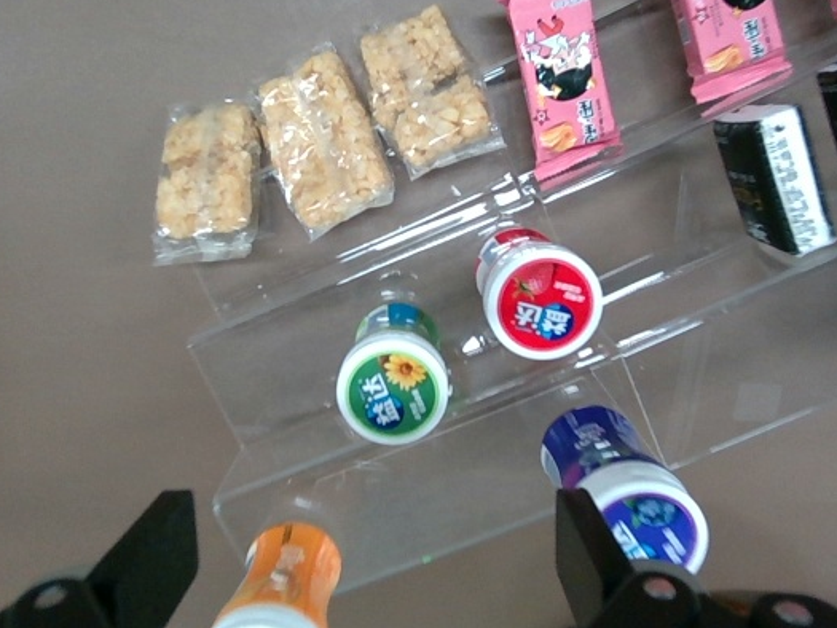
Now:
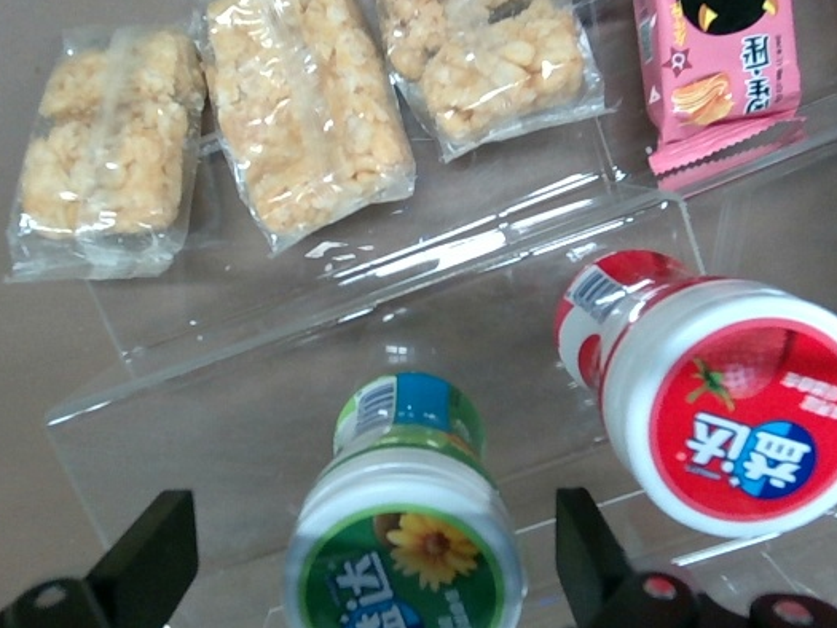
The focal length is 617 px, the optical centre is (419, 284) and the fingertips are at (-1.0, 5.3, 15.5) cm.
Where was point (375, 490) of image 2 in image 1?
[377, 346]
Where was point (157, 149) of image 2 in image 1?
[238, 181]
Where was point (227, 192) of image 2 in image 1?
[276, 202]
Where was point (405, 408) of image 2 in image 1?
[393, 316]
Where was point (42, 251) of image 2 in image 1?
[173, 246]
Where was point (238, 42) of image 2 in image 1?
[280, 110]
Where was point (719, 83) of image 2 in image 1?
[567, 128]
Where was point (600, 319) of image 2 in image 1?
[489, 266]
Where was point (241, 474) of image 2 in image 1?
[302, 368]
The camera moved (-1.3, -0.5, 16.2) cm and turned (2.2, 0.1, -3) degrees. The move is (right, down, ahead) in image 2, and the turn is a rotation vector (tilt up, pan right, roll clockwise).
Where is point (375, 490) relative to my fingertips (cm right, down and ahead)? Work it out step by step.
Same point in image 1: (377, 346)
Lens distortion: small
Corrected for the turn = (377, 346) rotated by (-2.2, -0.1, 3) degrees = (372, 368)
Disparity in y = 368 - 490 = -122 px
Pixels from centre = 368 - 284 = 84 px
Depth = (focal length * move down - pixels from centre * move ahead) / disparity = (617 * (-0.5) - 84 * 16.2) / (-122) = (-308.5 - 1360.8) / (-122) = -1669.3 / (-122) = 13.7 cm
Right of the camera = (x - centre x) * depth / focal length = (375 - 419) * 13.7 / 617 = -1.0 cm
Down from the camera = (y - centre y) * depth / focal length = (490 - 284) * 13.7 / 617 = 4.6 cm
Offset = (right, down, depth) - fingertips = (-1.0, 4.6, 13.7) - (-1.0, 5.3, 15.5) = (0.0, -0.7, -1.8) cm
If I closed now, would that point be between the fingertips? yes
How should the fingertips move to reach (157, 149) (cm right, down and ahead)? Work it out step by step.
Same point in image 1: (238, 181)
Lens distortion: small
Corrected for the turn = (238, 181) rotated by (-2.2, -0.1, 3) degrees = (243, 196)
Disparity in x = 243 - 157 = 86 px
Pixels from centre = 243 - 419 = -176 px
Depth = (focal length * move right - pixels from centre * move ahead) / disparity = (617 * (-1.3) - (-176) * 16.2) / 86 = (-802.1 - (-2851.2)) / 86 = 2049.1 / 86 = 23.8 cm
Right of the camera = (x - centre x) * depth / focal length = (157 - 419) * 23.8 / 617 = -10.1 cm
Down from the camera = (y - centre y) * depth / focal length = (149 - 284) * 23.8 / 617 = -5.2 cm
Offset = (right, down, depth) - fingertips = (-10.1, -5.2, 23.8) - (-1.0, 5.3, 15.5) = (-9.1, -10.5, 8.3) cm
If I closed now, would that point be between the fingertips? no
